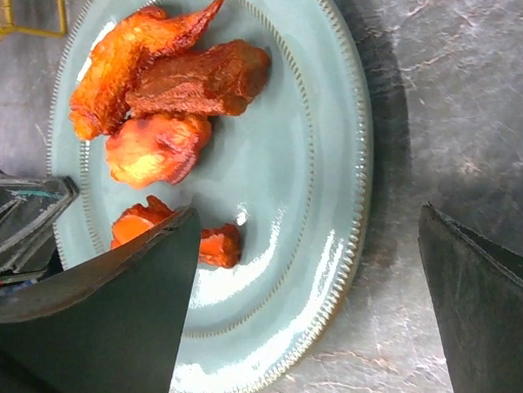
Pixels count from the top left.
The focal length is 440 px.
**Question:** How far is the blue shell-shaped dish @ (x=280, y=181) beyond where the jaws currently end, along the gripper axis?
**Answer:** Looks like 32 mm.

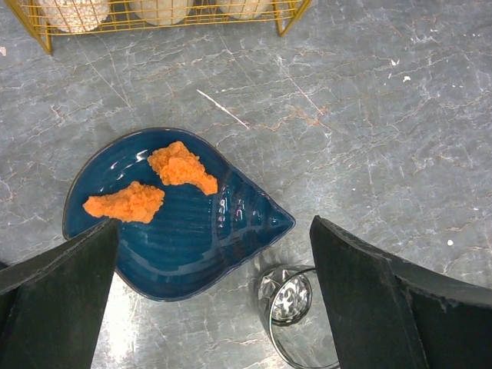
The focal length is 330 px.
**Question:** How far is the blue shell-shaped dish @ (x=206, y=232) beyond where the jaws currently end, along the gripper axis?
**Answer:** Looks like 95 mm.

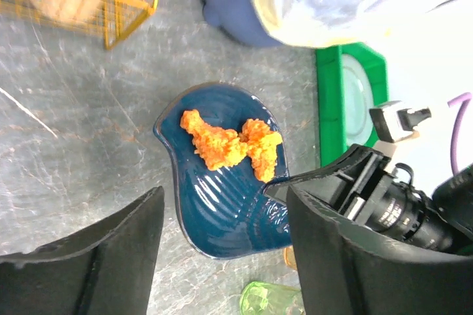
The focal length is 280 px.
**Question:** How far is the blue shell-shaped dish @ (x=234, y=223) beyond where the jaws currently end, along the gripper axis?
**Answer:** Looks like 49 mm.

